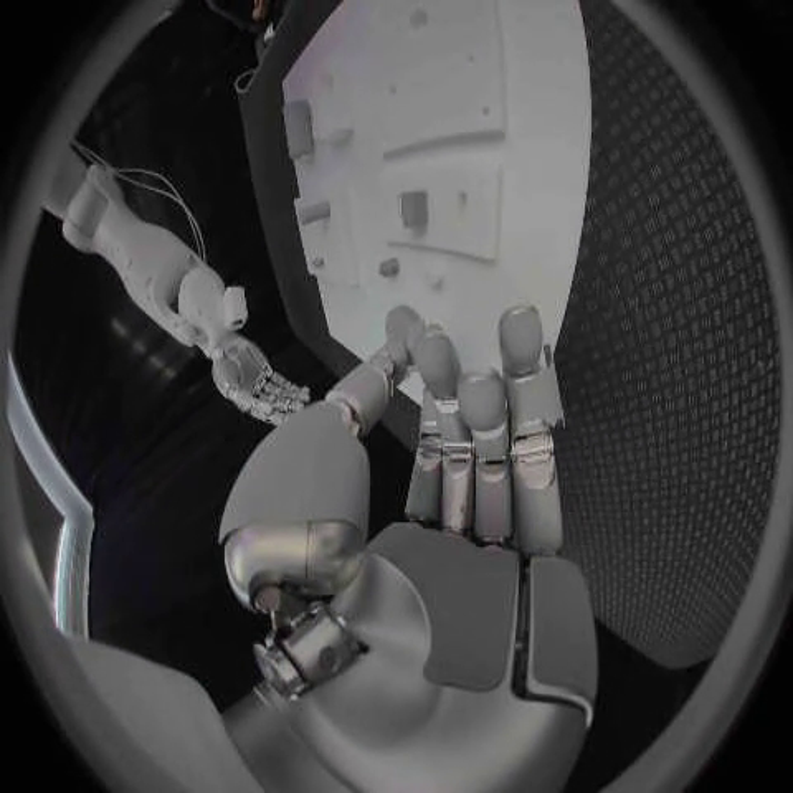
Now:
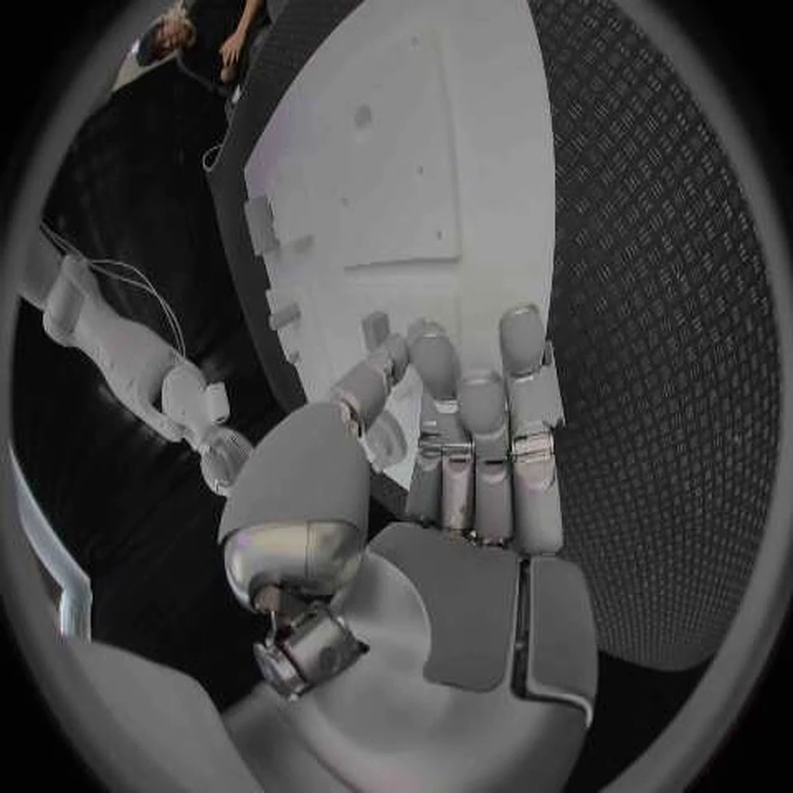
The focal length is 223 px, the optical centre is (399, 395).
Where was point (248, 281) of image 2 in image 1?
[275, 197]
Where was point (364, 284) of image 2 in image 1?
[403, 169]
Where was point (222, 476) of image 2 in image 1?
[233, 380]
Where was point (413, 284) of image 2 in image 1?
[455, 164]
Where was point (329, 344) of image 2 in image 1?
[358, 241]
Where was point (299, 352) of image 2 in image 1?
[324, 258]
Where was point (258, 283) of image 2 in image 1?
[285, 193]
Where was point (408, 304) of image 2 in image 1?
[449, 180]
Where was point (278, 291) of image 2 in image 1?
[308, 194]
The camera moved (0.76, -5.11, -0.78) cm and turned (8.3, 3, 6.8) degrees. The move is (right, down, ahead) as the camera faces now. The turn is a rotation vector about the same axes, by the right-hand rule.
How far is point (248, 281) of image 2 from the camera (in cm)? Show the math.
In image 1: (275, 197)
Lens distortion: too large to triangulate
Depth ≈ 39.8 cm
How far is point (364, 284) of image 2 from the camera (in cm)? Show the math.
In image 1: (403, 169)
Lens distortion: too large to triangulate
Depth ≈ 17.3 cm
